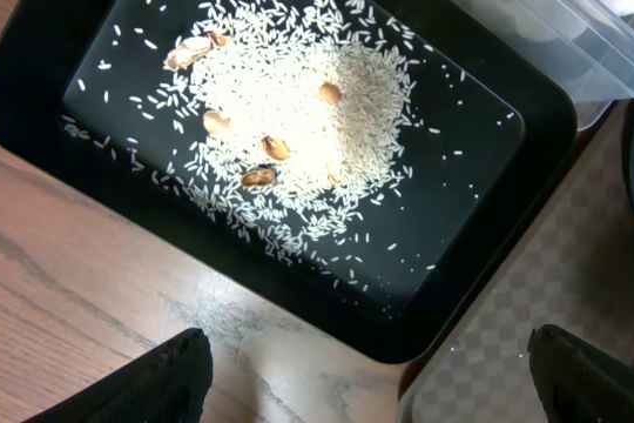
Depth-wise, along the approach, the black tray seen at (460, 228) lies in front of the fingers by fifteen centimetres.
